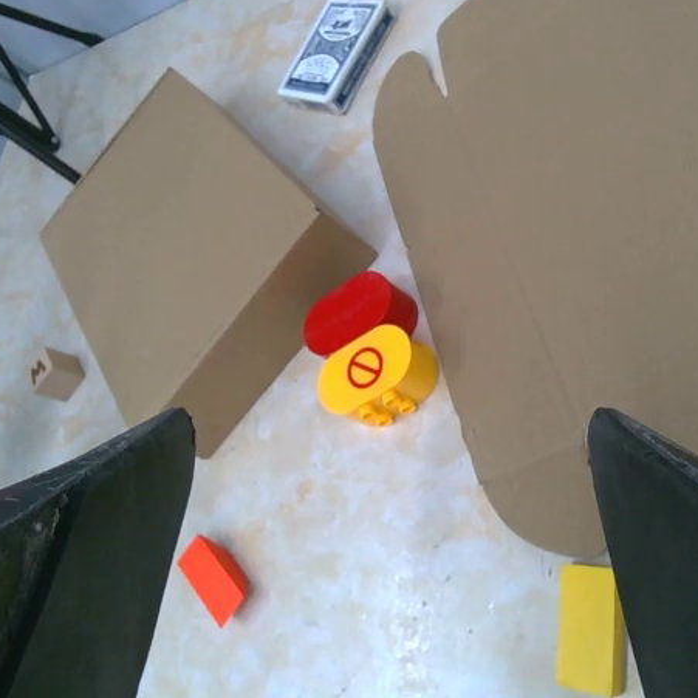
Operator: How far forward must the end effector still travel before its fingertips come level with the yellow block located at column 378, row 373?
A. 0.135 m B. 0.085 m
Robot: A.
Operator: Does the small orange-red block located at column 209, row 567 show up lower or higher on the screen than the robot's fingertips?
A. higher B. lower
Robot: B.
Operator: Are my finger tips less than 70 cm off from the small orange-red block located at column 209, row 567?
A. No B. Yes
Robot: B.
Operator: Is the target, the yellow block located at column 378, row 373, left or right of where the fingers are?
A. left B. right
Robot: A.
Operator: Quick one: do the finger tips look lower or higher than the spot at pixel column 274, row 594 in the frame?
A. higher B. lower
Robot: A.
